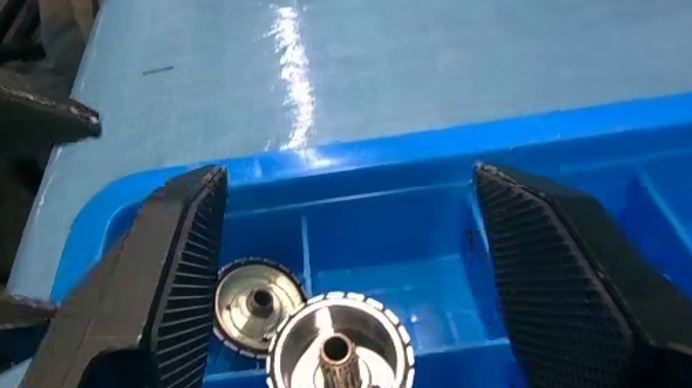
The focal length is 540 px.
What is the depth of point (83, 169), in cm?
27.4
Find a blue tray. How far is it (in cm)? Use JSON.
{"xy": [393, 199], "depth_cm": 17.2}
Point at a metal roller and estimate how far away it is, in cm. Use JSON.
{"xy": [341, 361], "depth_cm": 13.3}
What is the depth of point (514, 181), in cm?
9.1
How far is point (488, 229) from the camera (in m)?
0.102
